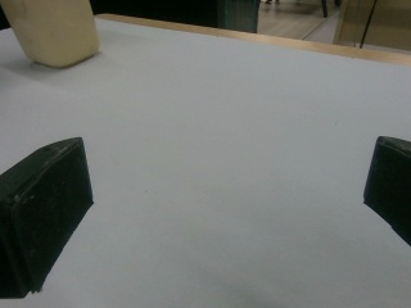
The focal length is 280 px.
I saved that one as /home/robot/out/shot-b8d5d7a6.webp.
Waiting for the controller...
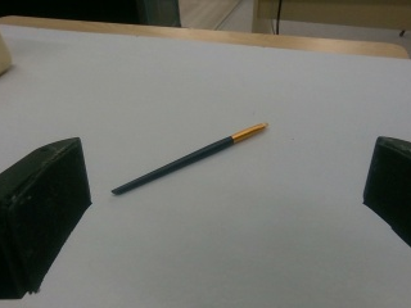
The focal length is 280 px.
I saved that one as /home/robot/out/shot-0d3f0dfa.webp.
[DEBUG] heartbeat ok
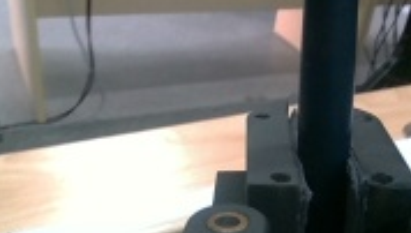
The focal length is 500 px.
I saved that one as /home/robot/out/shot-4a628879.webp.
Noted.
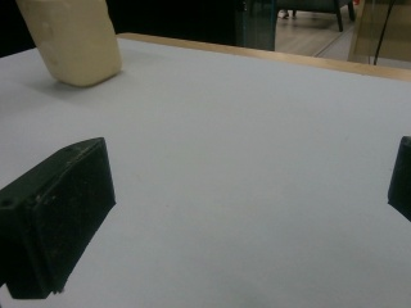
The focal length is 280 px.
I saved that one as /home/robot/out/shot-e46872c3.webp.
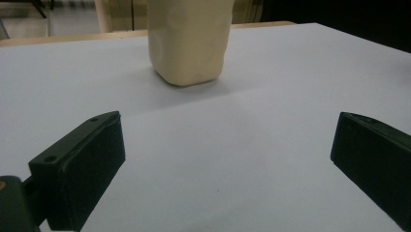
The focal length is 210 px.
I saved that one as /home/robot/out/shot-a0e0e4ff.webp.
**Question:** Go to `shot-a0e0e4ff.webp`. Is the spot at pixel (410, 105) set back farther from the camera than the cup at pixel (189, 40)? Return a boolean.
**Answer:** true

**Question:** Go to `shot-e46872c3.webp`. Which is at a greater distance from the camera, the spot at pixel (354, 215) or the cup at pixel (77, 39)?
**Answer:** the cup at pixel (77, 39)

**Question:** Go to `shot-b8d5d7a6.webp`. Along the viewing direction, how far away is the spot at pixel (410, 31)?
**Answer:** about 1.237 m

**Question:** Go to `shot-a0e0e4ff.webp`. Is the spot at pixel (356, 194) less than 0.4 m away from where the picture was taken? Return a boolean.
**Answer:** true

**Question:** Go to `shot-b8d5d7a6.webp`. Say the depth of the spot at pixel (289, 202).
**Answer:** about 0.179 m

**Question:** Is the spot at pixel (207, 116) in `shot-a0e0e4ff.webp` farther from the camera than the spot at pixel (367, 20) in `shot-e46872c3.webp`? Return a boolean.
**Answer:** false

